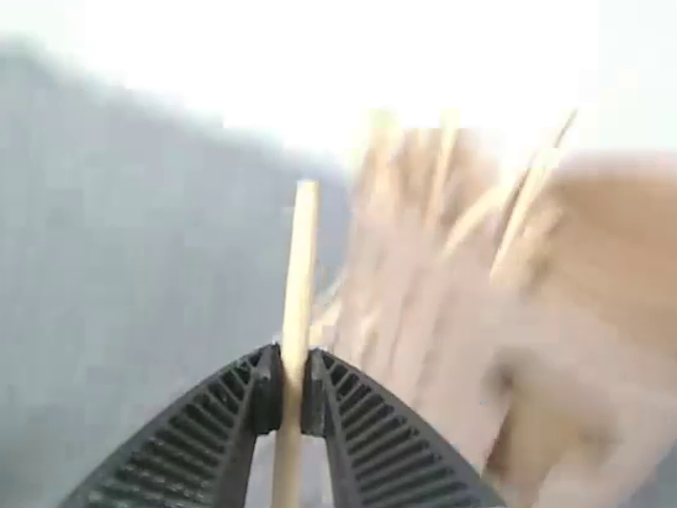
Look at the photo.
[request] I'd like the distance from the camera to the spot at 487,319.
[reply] ~220 mm.
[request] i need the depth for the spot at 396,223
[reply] ~231 mm.
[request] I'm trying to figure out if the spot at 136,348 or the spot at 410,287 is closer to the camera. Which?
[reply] The spot at 410,287.
